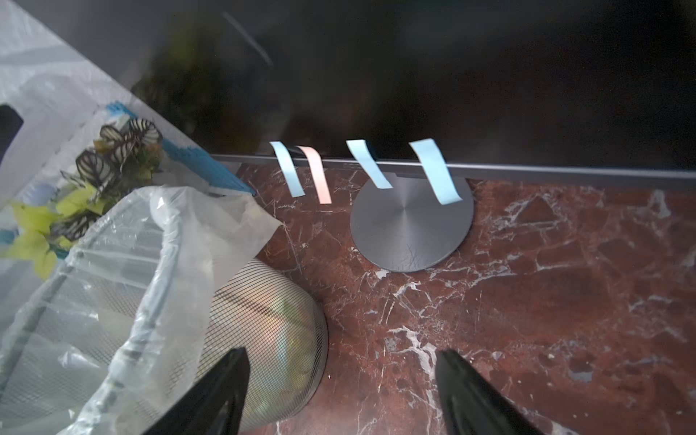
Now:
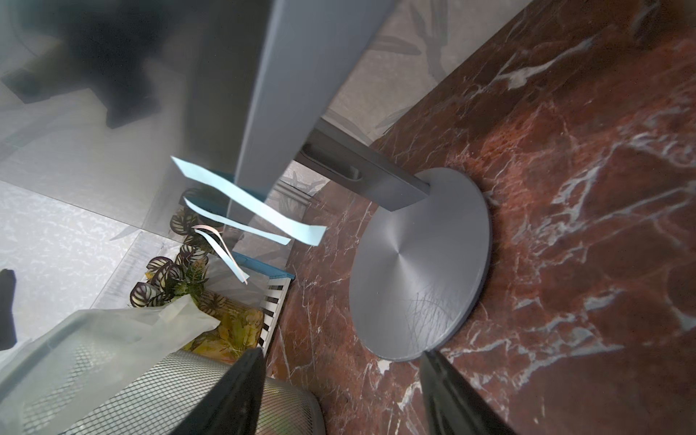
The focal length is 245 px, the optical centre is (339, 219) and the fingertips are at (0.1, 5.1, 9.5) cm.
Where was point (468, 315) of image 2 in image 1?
[450, 254]
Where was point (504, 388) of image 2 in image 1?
[463, 287]
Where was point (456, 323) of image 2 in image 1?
[445, 256]
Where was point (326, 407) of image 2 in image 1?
[320, 297]
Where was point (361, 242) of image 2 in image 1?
[363, 190]
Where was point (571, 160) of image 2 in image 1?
[518, 193]
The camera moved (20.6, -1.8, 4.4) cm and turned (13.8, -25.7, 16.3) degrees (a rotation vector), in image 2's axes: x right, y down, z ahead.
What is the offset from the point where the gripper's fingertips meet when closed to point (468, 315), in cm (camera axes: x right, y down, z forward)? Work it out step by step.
In image 1: (450, 254)
Lens distortion: small
Corrected for the turn = (450, 254) rotated by (-13.8, 25.7, -16.3) degrees = (667, 276)
Disparity in x = 667 − 468 = 199 px
Pixels from centre = 667 − 339 = 328 px
Depth = (focal length × move right − pixels from centre × move ahead) ÷ disparity = (245 × 20.6 − 328 × 4.4) ÷ 199 = (5047 − 1443.2) ÷ 199 = 3603.8 ÷ 199 = 18.1 cm
Right of the camera ≈ 9.5 cm
Down from the camera ≈ 6.6 cm
From the fingertips = (right, down, depth) − fingertips = (9.5, 6.6, 18.1) − (0.1, 5.1, 9.5) = (9.4, 1.5, 8.6) cm
Would the fingertips close on that exact spot? no
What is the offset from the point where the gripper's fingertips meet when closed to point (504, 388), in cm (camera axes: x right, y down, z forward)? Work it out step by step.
In image 1: (463, 287)
Lens distortion: small
Corrected for the turn = (463, 287) rotated by (-13.8, 25.7, -16.3) degrees = (731, 327)
Disparity in x = 731 − 504 = 227 px
Pixels from centre = 731 − 339 = 392 px
Depth = (focal length × move right − pixels from centre × move ahead) ÷ disparity = (245 × 20.6 − 392 × 4.4) ÷ 227 = (5047 − 1724.8) ÷ 227 = 3322.2 ÷ 227 = 14.6 cm
Right of the camera ≈ 9.9 cm
Down from the camera ≈ 9.4 cm
From the fingertips = (right, down, depth) − fingertips = (9.9, 9.4, 14.6) − (0.1, 5.1, 9.5) = (9.8, 4.3, 5.1) cm
Would the fingertips close on that exact spot? no
